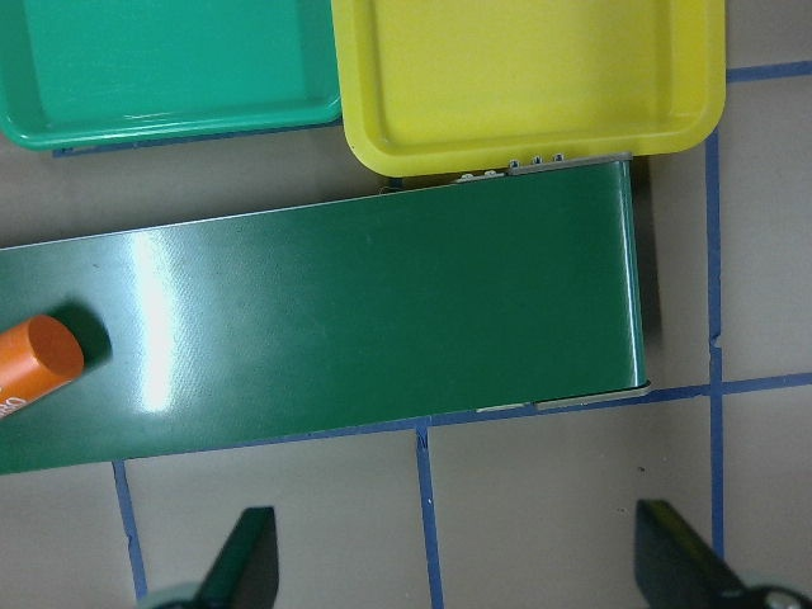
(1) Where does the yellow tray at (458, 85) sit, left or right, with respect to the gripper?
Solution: right
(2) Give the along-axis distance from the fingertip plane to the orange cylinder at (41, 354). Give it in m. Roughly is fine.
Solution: 0.21 meters
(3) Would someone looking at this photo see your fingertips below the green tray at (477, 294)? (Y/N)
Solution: Y
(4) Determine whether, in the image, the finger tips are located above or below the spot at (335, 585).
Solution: above
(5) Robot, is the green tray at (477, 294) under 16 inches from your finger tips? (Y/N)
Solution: Y
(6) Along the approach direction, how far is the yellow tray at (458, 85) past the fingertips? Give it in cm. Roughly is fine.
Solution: 29 centimeters
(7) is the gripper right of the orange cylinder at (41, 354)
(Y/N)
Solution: Y
